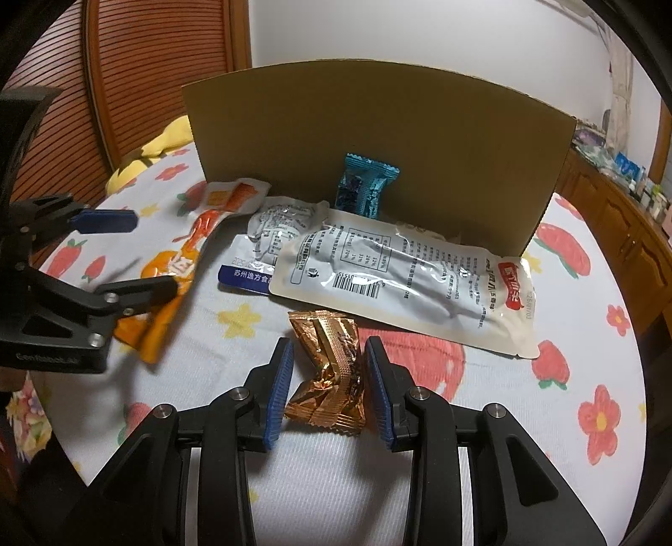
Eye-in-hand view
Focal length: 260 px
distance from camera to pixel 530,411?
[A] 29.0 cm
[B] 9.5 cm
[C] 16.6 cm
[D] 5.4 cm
B
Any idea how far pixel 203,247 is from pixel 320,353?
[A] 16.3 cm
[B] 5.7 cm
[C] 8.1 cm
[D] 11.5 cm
D
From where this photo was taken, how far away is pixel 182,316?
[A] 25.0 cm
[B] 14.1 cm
B
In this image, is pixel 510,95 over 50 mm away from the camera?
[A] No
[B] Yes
B
